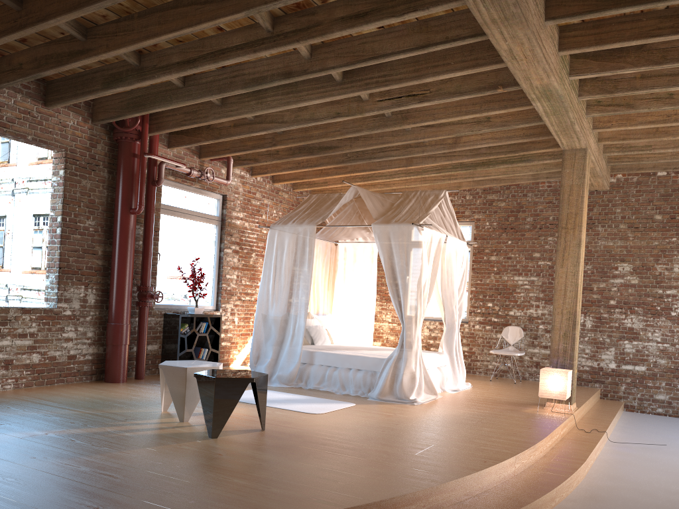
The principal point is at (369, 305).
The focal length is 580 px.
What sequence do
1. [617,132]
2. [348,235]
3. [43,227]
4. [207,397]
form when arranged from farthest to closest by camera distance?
[43,227] > [348,235] > [617,132] > [207,397]

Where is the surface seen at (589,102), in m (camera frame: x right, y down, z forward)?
(2.47, -2.28, 6.56)

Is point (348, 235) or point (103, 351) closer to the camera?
point (103, 351)

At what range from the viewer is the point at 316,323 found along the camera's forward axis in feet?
28.5

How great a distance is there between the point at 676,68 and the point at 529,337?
5.00 meters

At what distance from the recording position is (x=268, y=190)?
391 inches

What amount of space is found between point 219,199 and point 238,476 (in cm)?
616

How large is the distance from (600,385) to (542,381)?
3.02 metres

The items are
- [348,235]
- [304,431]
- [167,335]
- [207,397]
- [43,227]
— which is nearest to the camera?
[207,397]

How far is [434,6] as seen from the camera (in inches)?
169

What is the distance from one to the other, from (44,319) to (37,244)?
2013 centimetres

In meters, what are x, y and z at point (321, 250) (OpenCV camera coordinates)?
(-0.74, -0.85, 9.15)

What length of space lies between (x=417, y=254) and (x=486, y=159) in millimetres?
2834

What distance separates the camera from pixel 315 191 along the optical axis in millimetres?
11036

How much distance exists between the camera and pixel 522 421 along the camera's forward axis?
6092mm

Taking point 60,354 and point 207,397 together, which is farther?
point 60,354

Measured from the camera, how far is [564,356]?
6.97 meters

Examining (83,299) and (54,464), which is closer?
(54,464)

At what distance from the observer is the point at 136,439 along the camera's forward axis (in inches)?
176

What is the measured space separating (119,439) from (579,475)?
3777 millimetres

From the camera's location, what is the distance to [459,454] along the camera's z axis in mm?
4595

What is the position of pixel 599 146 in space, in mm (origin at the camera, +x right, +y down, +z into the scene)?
(3047, -2100, 7756)

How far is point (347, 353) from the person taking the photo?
7453 mm
